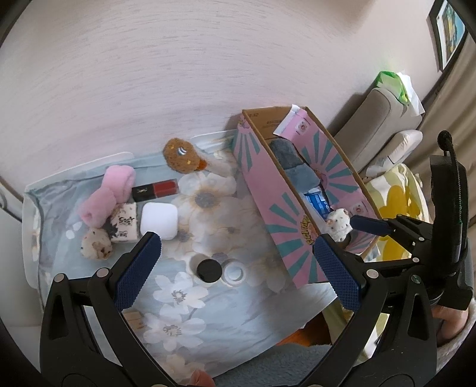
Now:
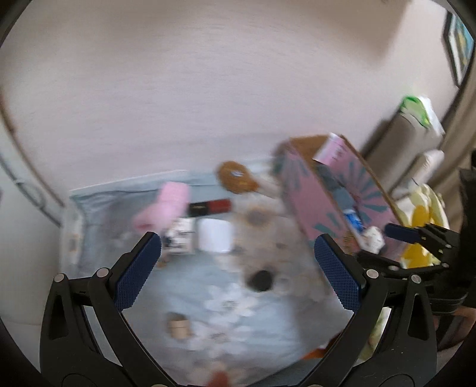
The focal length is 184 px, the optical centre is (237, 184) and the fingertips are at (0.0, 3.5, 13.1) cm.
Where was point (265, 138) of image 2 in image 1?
[214, 112]
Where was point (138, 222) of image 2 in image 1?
[84, 211]
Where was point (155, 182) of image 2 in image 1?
[100, 168]
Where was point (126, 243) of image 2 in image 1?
[77, 234]
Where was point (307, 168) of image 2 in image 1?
[260, 144]
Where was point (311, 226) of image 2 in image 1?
[266, 208]
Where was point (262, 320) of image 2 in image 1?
[215, 312]
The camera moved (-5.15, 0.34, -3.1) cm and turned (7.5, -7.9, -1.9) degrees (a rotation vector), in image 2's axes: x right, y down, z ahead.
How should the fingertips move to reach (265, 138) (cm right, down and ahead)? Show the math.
In image 1: (214, 112)
Lens distortion: too large to triangulate
Depth: about 34.8 cm
Right of the camera: about 5.5 cm
Down from the camera: about -9.0 cm
From the fingertips = (right, down, depth) - fingertips = (5.5, -9.0, 34.8) - (0.0, 3.5, 13.1) = (5.5, -12.5, 21.7) cm
Would closing now pinch that exact spot? no
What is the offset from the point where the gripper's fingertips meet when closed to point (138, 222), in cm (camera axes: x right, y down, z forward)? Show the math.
In image 1: (84, 211)
Lens distortion: too large to triangulate
Depth: about 28.1 cm
Right of the camera: about -17.2 cm
Down from the camera: about 6.5 cm
From the fingertips = (right, down, depth) - fingertips = (-17.2, 6.5, 28.1) - (0.0, 3.5, 13.1) = (-17.2, 3.0, 15.0) cm
Would closing now pinch that exact spot? no
